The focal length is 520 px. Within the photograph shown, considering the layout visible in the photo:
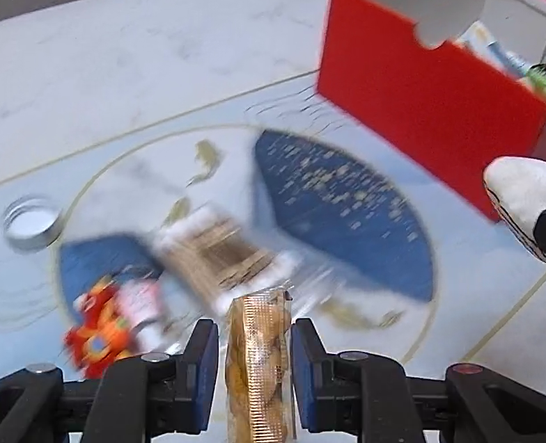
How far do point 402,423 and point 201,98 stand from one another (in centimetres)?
41.0

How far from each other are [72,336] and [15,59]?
360 millimetres

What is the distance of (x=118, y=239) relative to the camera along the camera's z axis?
1.075 ft

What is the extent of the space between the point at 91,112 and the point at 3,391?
38.0 centimetres

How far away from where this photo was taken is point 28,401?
0.262ft

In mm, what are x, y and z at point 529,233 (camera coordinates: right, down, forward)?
(95, 5, 177)

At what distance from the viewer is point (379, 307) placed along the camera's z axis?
12.19 inches

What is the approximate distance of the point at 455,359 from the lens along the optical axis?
0.287 m

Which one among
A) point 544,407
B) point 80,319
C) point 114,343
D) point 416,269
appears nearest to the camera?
point 544,407

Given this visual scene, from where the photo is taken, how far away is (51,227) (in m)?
0.314

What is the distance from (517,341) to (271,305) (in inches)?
8.62

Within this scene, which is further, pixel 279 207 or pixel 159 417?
pixel 279 207

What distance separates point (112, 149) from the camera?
391mm

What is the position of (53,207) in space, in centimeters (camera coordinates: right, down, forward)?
(-14.8, -0.9, 33.1)

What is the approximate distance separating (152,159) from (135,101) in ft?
0.277

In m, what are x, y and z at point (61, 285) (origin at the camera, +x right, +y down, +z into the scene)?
(-0.128, 0.039, 0.297)

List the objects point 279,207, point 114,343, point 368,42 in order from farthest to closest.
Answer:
point 368,42 > point 279,207 > point 114,343

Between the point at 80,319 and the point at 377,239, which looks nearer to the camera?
the point at 80,319

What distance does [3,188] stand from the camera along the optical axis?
0.349 metres

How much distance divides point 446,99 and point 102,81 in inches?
12.12

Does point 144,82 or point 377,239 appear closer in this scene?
point 377,239

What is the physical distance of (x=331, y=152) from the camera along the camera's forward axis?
16.32 inches

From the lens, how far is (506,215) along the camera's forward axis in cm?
18.7
